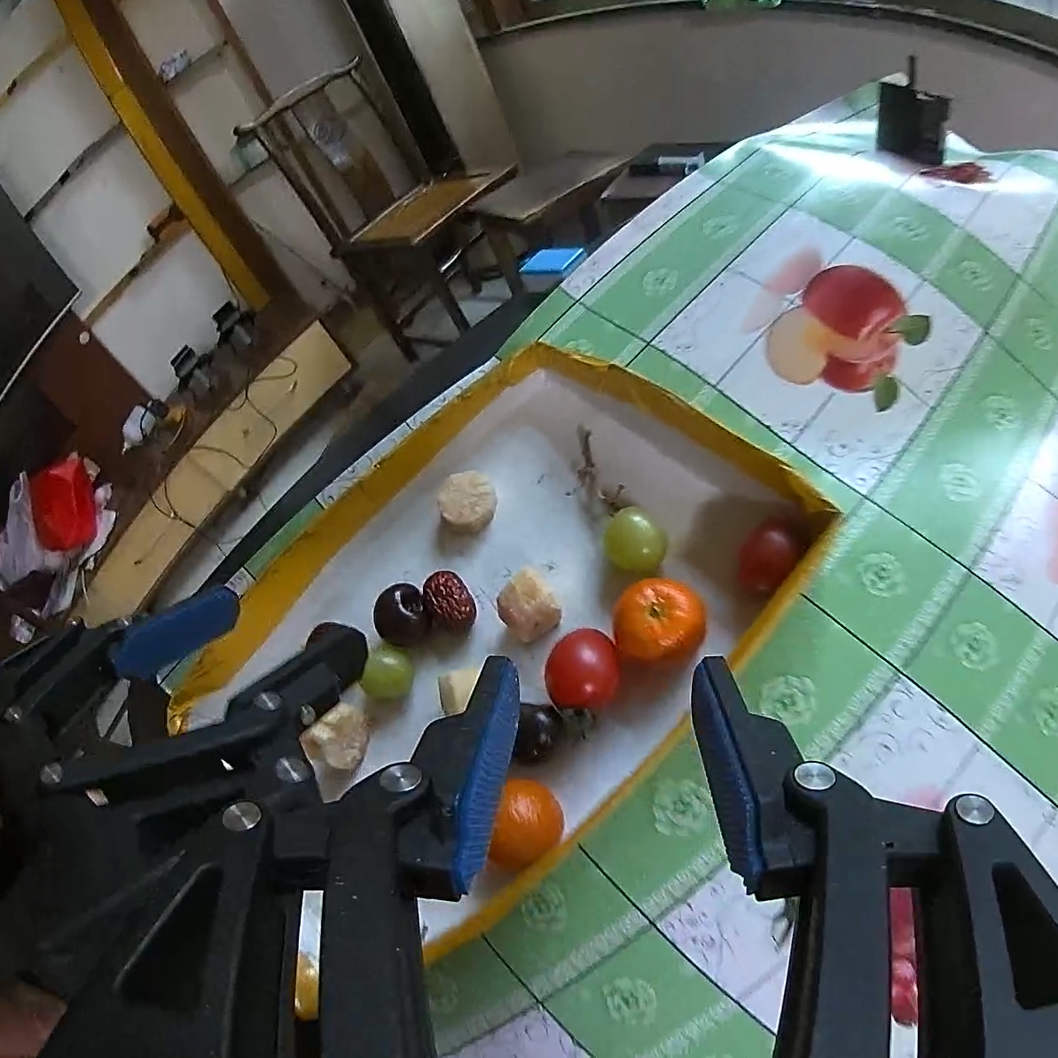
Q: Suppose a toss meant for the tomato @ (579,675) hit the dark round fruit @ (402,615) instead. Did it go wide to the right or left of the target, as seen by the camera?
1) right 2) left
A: 2
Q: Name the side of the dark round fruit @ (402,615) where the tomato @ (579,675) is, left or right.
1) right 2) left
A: 1
